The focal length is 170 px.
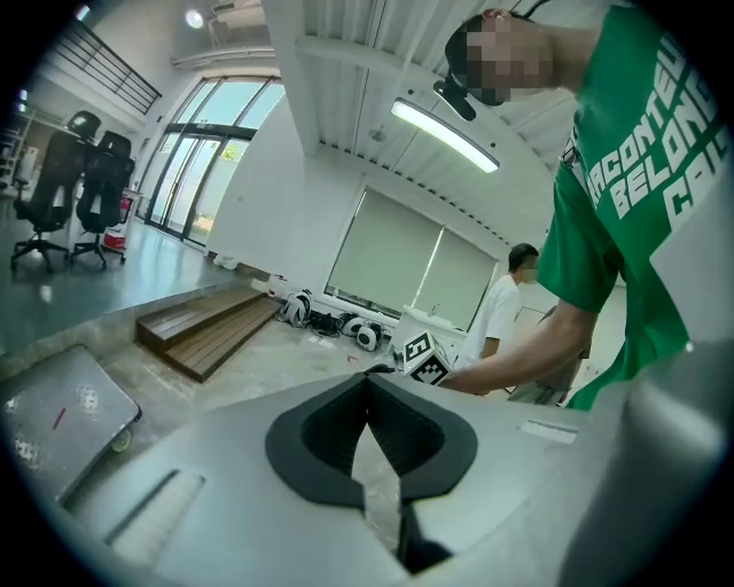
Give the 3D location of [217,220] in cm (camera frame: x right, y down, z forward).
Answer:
(-275.0, -125.0, 250.2)

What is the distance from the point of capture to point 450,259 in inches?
137.14

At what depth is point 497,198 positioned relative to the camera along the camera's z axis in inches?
85.40

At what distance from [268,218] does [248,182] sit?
0.836 metres

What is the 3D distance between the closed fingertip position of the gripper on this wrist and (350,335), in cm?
266.0

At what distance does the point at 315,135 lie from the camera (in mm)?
2247

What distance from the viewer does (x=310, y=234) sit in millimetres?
2856

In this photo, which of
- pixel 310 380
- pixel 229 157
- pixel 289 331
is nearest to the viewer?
pixel 310 380

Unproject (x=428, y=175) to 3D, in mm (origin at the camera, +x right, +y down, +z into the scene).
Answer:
(1028, -1855, 2480)

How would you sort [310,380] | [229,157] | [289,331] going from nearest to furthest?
[310,380]
[289,331]
[229,157]

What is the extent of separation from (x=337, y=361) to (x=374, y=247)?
2.131 m

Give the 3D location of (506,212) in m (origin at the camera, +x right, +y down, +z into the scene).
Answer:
(2.404, -1.296, 2.352)

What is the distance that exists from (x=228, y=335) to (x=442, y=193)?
3736mm

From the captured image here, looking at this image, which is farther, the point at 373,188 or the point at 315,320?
the point at 373,188

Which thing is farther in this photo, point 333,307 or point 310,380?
point 333,307

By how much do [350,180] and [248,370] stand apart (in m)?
3.121

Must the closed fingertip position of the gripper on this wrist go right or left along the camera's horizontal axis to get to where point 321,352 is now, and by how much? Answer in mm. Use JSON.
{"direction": "left", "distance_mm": 532}

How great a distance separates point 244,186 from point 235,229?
82.1 centimetres

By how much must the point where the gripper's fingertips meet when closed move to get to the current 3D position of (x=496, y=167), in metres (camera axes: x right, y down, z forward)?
(1.300, -1.266, 1.178)

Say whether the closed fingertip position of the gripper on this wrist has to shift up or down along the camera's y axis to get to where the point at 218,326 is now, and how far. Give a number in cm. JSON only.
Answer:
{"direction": "down", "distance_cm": 31.0}

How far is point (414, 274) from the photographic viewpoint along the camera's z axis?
341.8cm

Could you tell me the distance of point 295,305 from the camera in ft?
7.445

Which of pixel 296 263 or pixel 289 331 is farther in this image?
pixel 296 263

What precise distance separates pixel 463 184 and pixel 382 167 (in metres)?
1.456

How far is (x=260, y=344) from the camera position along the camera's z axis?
1.579m

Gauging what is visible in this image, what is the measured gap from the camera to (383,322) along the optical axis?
3.279 metres

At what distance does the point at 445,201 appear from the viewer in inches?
119.99
